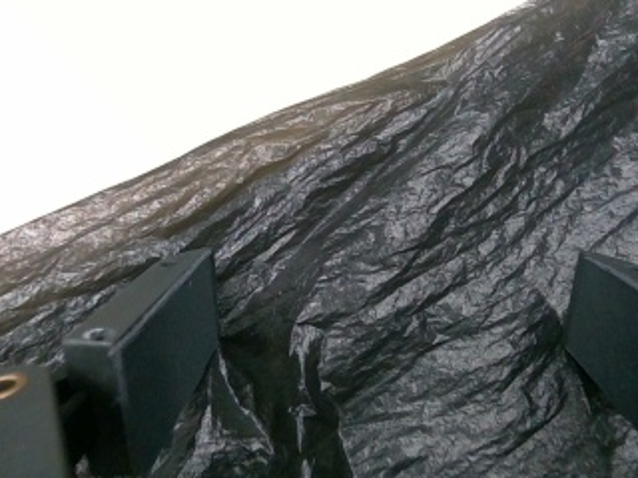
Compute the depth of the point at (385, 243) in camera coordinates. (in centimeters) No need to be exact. 11 cm
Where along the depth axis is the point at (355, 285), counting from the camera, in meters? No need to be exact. 0.11 m
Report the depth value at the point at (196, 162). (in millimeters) 129 mm
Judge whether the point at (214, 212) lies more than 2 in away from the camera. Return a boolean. true
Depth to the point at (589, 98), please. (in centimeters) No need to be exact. 14 cm
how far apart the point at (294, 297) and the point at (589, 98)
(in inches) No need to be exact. 5 in
